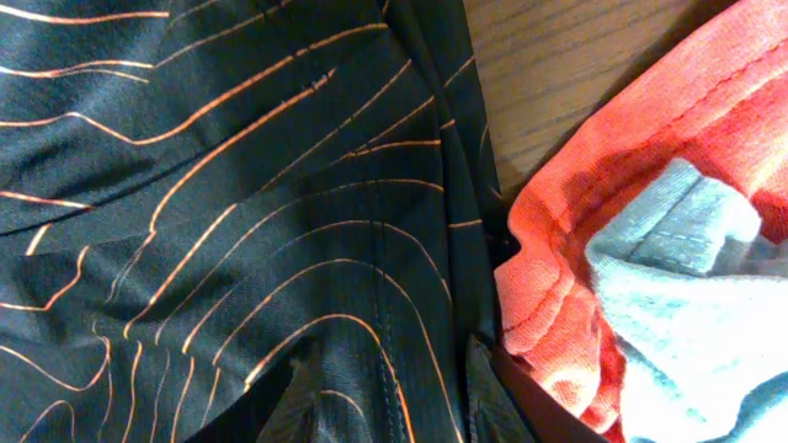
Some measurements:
Query: What vertical jog, in the gripper's frame, puts the fingertips in line with the red garment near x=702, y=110?
Result: 5.7 centimeters up
Query: Please estimate how far the red garment lies ahead of the gripper tips along its pointing axis.
Result: 1.8 centimeters
Query: Tell me the sideways distance I'd have to cover to line up with the red garment.
Result: 6.9 centimeters to the right
